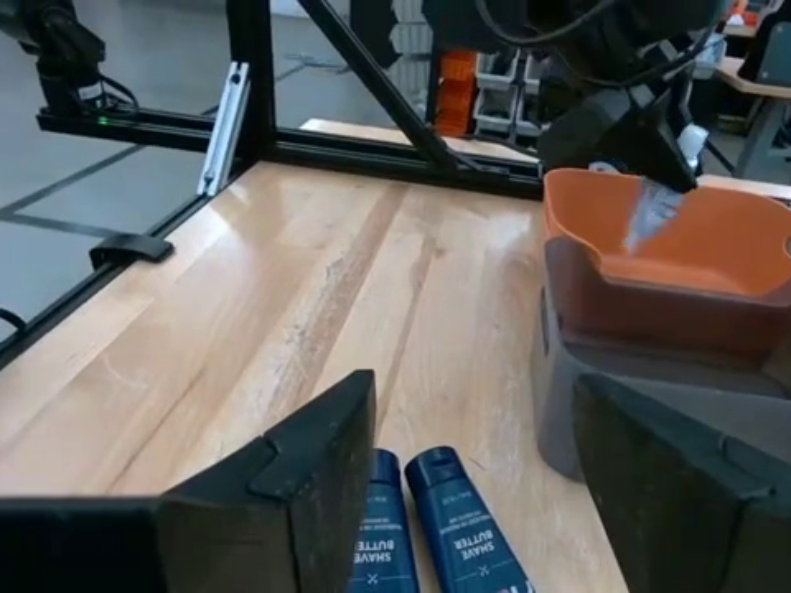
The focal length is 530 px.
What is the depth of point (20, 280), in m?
1.743
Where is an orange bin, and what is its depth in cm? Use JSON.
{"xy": [730, 247], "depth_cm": 46.4}
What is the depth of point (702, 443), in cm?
7.1
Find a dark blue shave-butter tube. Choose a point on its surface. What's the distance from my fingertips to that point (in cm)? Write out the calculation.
Where the fingertips would meet: pixel (472, 389), depth ≈ 10.9 cm
Dark blue shave-butter tube: pixel (477, 565), depth ≈ 22.5 cm
Forward = object depth - fingertip depth = 22.5 - 10.9 = 11.6 cm
Right of the fingertips ≈ 1.4 cm
Down from the fingertips ≈ 9.5 cm
Distance = sqrt(forward^2 + right^2 + down^2) = sqrt(11.6^2 + 1.4^2 + 9.5^2) = 15.1 cm
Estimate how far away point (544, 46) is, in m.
0.318
